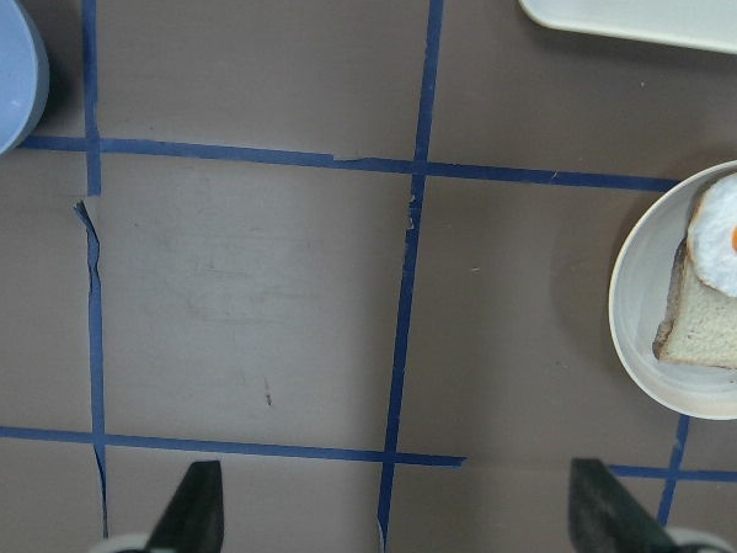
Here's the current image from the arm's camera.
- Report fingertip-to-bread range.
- approx. 0.371 meters
